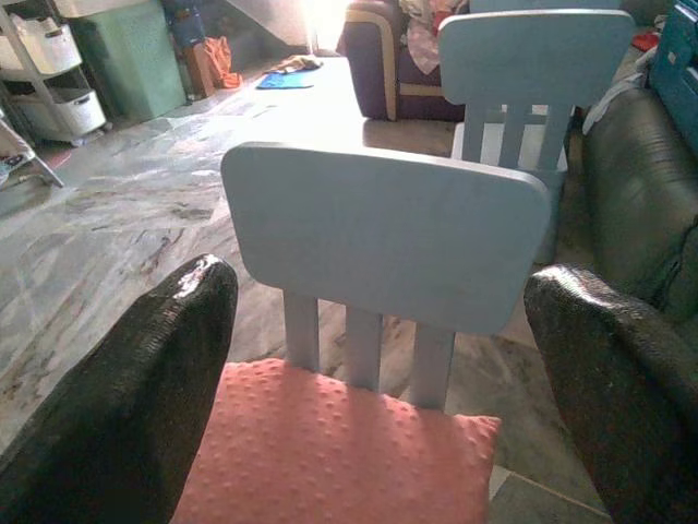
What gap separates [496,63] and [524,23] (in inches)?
3.57

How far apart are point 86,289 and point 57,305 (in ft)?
0.286

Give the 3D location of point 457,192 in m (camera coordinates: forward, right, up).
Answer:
(0.442, 0.108, 0.062)

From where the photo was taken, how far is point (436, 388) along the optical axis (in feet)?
1.851

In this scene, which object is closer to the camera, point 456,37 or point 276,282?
point 276,282

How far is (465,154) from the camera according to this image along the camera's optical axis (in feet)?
3.736

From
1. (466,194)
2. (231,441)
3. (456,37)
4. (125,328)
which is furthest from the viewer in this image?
(456,37)

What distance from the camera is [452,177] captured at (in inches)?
17.27

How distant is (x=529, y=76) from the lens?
0.960 meters

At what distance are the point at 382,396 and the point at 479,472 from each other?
0.144 m

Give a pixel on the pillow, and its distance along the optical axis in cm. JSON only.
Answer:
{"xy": [337, 452], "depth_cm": 49.6}

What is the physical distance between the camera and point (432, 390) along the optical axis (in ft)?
1.858

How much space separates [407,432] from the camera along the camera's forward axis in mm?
518

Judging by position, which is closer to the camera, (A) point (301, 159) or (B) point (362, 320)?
(A) point (301, 159)

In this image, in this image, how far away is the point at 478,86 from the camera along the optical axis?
39.52 inches

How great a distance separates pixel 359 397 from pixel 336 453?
3.40 inches

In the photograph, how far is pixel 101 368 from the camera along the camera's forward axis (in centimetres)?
6.1

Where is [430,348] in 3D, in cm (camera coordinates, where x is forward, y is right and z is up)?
(54.6, 10.0, -11.6)
